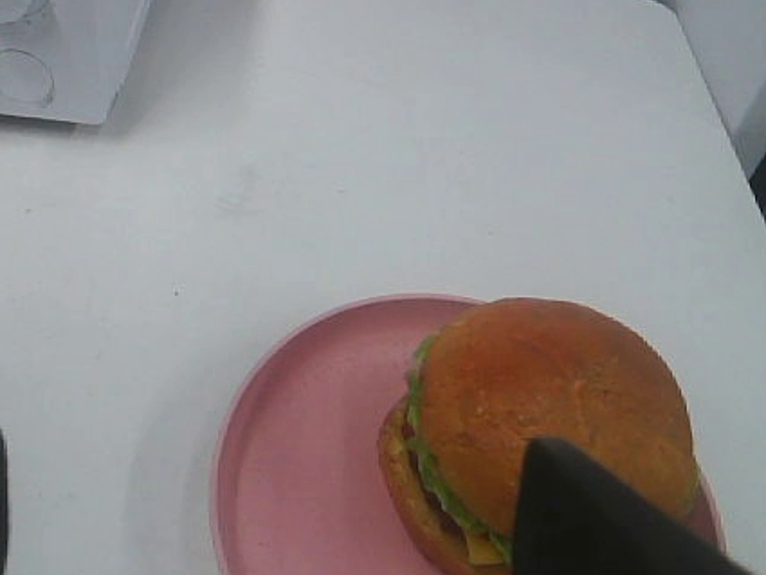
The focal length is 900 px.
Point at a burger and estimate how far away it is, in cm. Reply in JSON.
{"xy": [521, 368], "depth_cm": 32.3}
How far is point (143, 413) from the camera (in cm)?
41.3
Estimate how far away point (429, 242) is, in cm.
49.9
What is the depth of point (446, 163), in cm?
54.5
